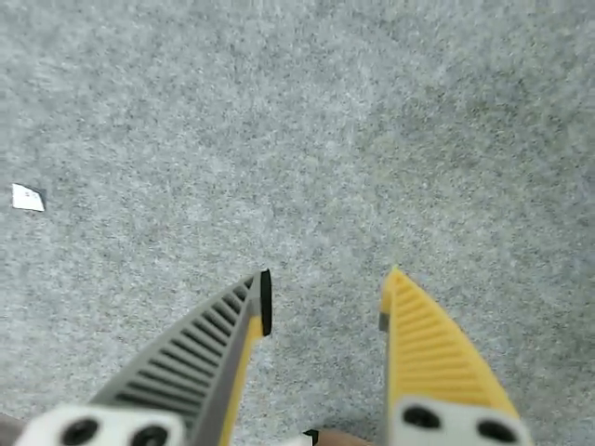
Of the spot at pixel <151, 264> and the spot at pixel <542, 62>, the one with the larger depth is the spot at pixel <151, 264>.
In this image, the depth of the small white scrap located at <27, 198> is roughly 207 mm.
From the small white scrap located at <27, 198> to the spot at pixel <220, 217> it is 94 mm.
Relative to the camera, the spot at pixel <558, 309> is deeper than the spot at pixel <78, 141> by 42 mm.
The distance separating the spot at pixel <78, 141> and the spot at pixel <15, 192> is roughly 44 mm.
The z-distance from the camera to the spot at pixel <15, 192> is 206 mm.
